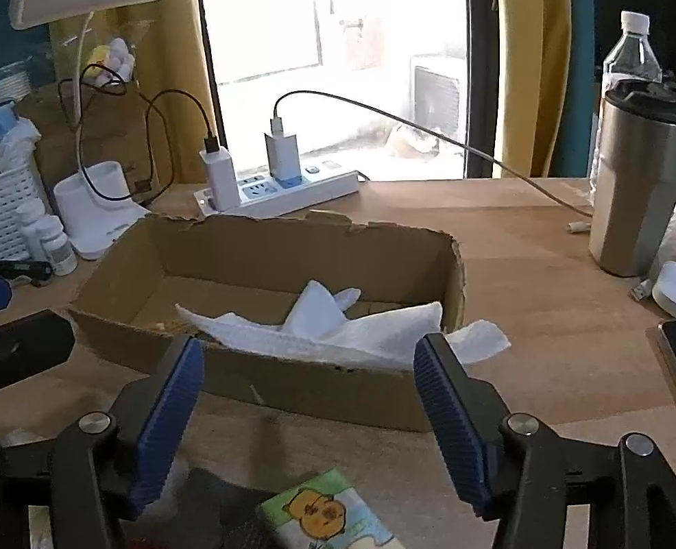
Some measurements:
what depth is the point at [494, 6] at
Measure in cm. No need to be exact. Somewhere near 97 cm.
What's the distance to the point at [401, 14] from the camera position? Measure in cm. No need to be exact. I'd say 146 cm.
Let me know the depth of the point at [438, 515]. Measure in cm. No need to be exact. 20 cm or so.
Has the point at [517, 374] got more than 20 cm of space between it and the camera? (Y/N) Y.
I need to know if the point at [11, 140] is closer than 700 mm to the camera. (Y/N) Y.
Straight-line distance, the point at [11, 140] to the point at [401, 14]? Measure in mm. 1571 mm
